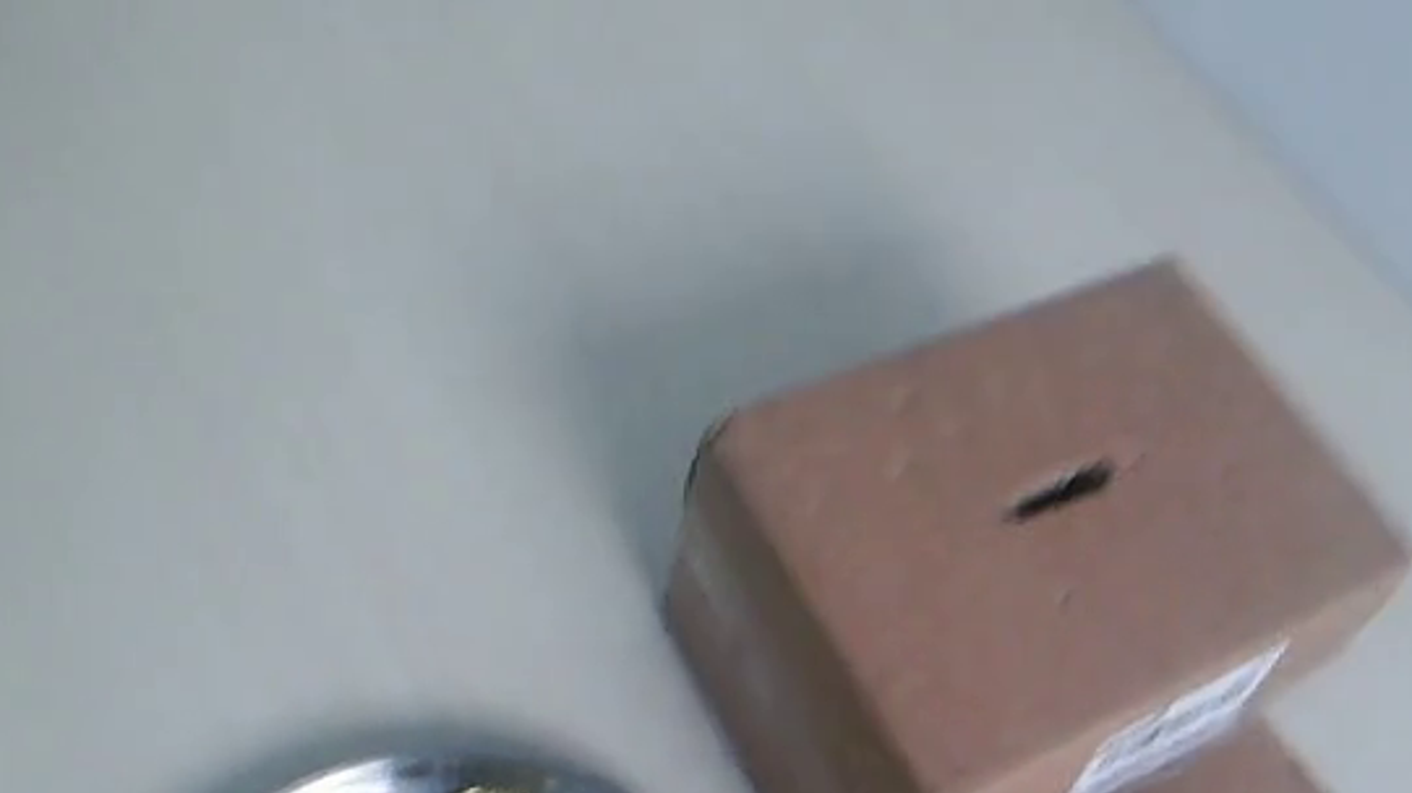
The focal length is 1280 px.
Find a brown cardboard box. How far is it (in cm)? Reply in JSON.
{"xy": [998, 567], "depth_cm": 38.4}
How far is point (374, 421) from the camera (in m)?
0.491
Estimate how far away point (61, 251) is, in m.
0.501
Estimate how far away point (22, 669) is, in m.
0.417
